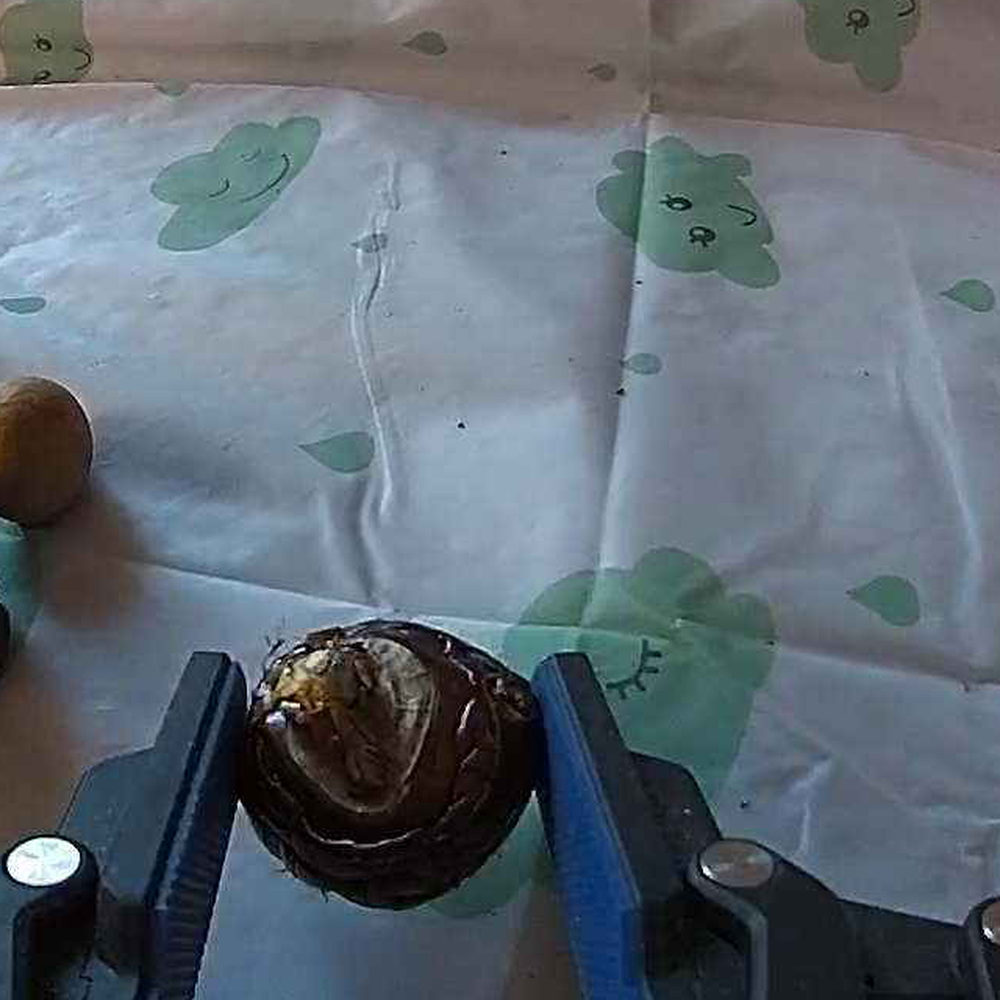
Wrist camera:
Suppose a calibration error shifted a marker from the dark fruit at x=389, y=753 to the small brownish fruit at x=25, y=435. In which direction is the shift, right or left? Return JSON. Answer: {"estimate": "left"}
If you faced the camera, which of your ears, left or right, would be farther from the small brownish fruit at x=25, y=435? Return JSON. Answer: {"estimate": "left"}
